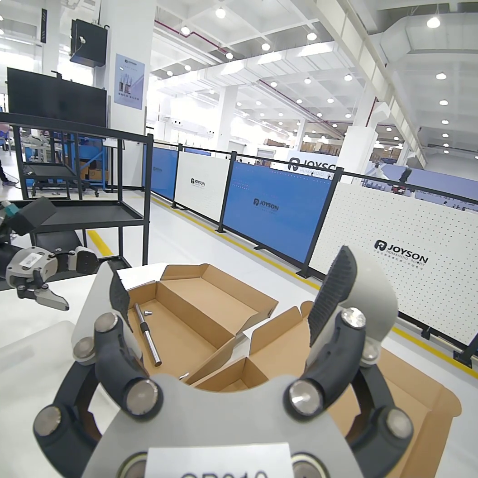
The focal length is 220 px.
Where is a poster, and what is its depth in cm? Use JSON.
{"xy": [130, 72], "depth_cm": 250.7}
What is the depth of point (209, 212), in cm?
302.3
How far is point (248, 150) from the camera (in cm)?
558.0
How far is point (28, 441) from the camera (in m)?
0.296
